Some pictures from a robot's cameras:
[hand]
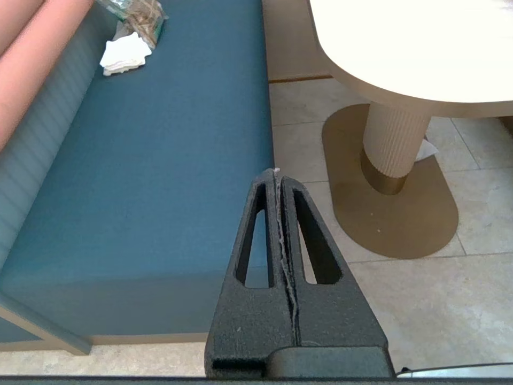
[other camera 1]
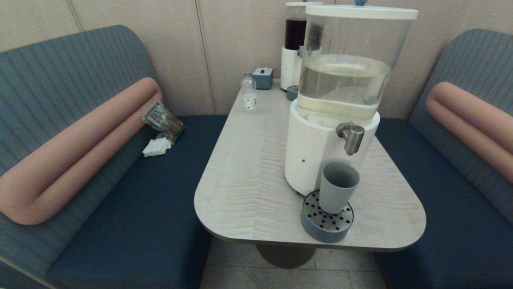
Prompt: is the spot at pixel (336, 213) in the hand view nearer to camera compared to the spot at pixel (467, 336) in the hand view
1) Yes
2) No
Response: 2

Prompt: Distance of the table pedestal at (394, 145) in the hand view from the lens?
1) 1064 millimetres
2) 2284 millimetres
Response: 1

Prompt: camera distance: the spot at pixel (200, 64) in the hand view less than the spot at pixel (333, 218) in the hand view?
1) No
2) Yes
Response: 2

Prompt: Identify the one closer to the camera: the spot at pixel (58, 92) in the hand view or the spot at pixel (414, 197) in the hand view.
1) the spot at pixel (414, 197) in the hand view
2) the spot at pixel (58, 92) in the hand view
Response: 2

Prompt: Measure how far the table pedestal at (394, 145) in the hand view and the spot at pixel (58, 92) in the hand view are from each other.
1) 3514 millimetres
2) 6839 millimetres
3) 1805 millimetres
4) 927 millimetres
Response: 4

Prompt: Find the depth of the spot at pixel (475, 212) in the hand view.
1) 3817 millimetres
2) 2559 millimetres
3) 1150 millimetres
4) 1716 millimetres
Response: 3

